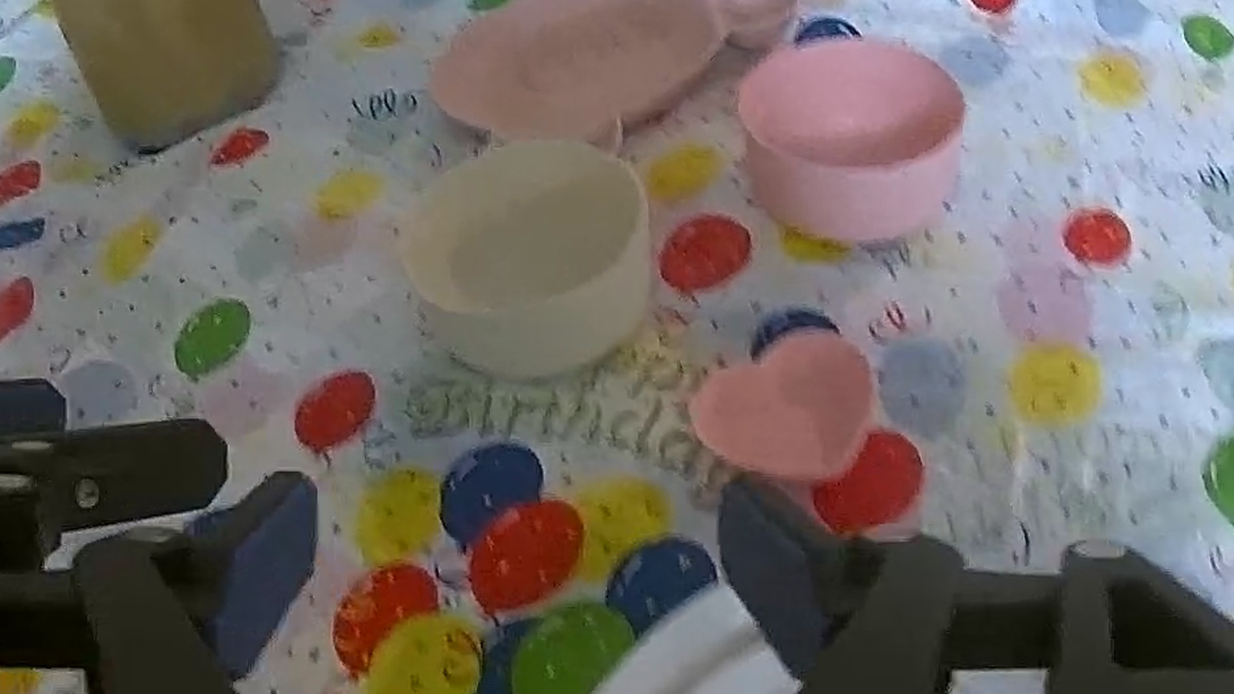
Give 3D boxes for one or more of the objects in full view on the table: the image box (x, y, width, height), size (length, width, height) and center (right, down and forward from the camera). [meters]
- pink heart-shaped bowl: [689, 331, 185, 152]; [0.075, 0.056, 0.015]; [0.070, 0.029, 0.403] m
- cream bowl: [399, 140, 254, 239]; [0.112, 0.111, 0.055]; [-0.040, -0.038, 0.453] m

